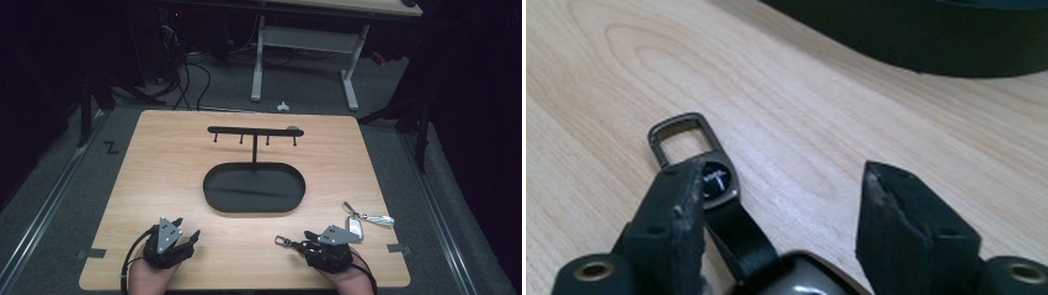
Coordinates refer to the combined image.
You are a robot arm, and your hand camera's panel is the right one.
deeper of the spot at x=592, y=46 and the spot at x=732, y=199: The spot at x=592, y=46.
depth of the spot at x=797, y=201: 0.14 m.
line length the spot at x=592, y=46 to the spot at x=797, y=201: 0.11 m.
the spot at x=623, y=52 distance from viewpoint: 0.18 m.
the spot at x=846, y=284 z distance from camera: 0.09 m.
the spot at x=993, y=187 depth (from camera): 0.15 m.
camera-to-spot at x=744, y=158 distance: 0.15 m.
